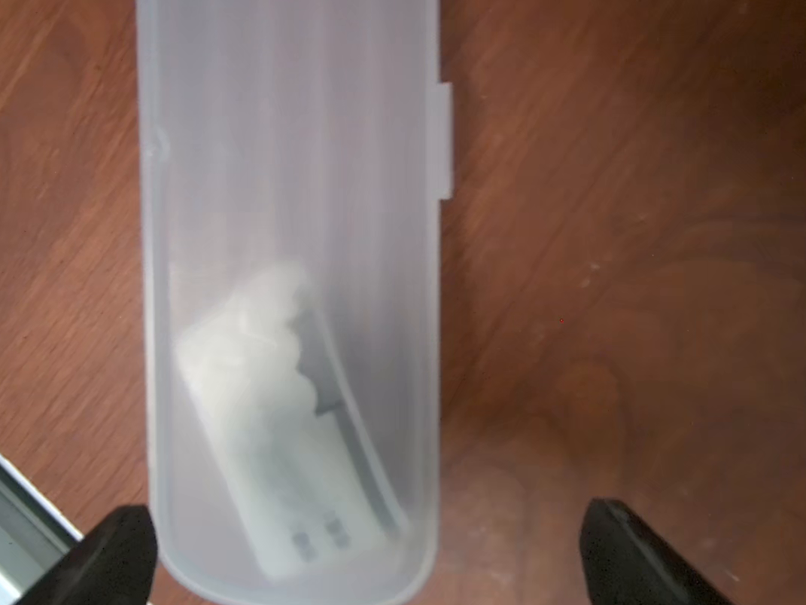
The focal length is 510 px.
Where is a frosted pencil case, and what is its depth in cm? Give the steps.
Location: (290, 195)
Edge pixels: (141, 213), (438, 206)
Size in the image = sqrt((438 - 141)^2 + (213 - 206)^2) = 297 px
Actual size: about 7.6 cm
Distance = focal length * actual size / size in the image = 510 * 7.6 / 297 = 13.1 cm
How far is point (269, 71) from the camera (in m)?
0.126
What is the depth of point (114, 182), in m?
0.145
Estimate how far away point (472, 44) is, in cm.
13.2
